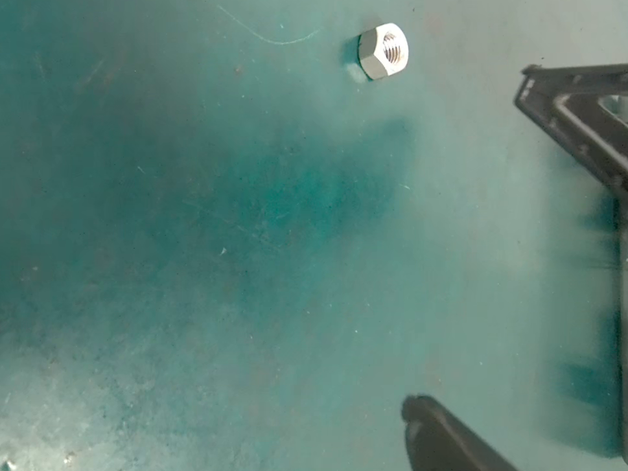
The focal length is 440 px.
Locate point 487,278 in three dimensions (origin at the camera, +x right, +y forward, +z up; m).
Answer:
(0.097, 0.307, -0.022)

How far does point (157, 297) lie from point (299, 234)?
72mm

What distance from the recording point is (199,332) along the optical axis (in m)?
0.167

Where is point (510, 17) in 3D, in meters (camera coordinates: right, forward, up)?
(0.128, 0.334, 0.142)

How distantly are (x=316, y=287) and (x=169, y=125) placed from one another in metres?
0.096

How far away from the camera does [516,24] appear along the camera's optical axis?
1.112 feet

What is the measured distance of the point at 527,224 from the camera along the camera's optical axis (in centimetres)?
34.2

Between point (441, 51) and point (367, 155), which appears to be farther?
point (441, 51)

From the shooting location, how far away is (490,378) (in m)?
0.308

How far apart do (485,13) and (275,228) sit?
219mm

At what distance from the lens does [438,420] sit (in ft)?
0.329

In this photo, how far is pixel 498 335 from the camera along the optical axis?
1.030 ft

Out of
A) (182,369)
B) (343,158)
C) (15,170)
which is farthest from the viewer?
(343,158)

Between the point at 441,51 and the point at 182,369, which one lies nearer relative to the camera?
the point at 182,369

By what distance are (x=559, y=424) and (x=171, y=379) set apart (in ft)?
0.984

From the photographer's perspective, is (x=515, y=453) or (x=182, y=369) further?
(x=515, y=453)

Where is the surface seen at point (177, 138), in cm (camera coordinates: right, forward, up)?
(-5.2, 15.7, 3.5)

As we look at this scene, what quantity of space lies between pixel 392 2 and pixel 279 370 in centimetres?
18.7

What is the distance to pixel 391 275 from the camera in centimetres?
24.5

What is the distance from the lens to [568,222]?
38.3 centimetres

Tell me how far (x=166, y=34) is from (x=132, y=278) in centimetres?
8.8

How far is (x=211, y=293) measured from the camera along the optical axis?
0.170 m

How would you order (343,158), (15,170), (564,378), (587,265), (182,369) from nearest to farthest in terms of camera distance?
1. (15,170)
2. (182,369)
3. (343,158)
4. (564,378)
5. (587,265)
